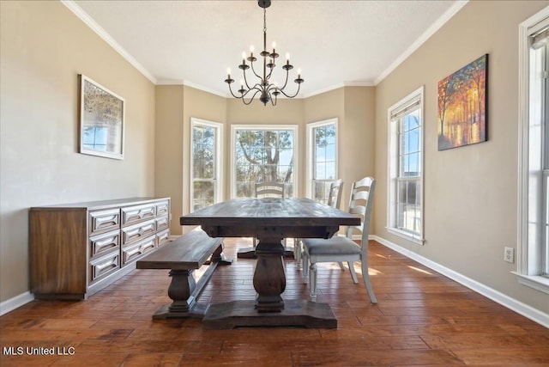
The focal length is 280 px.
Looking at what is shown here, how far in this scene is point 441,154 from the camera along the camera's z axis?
3.00m

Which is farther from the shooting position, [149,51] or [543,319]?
[149,51]

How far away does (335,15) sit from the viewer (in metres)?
2.86

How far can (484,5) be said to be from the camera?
2.38 meters

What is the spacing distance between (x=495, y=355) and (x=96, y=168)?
369 centimetres

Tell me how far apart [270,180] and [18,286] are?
387 centimetres

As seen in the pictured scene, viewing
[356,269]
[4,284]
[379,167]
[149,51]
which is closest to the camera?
[4,284]

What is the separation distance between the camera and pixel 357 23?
302 centimetres

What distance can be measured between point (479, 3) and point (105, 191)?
13.7ft

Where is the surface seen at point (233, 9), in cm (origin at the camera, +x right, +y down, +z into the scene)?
(-40, -172, 275)

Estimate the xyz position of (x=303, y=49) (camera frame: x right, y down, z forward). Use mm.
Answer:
(372, -1734, 3607)

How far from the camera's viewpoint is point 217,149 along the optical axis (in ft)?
17.0

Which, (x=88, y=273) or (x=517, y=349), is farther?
(x=88, y=273)

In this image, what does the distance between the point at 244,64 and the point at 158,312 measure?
2102mm

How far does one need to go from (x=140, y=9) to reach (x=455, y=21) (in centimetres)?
312

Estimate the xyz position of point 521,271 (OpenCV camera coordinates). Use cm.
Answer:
(177, 63, 200)

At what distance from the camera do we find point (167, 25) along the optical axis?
3057 millimetres

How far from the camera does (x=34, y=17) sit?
7.34 ft

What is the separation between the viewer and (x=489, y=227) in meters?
2.32

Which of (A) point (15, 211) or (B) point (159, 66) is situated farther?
(B) point (159, 66)

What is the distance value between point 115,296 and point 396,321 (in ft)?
7.21

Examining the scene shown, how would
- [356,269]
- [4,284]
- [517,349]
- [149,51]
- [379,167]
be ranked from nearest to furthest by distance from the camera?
[517,349] → [4,284] → [356,269] → [149,51] → [379,167]

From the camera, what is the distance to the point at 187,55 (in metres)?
3.77
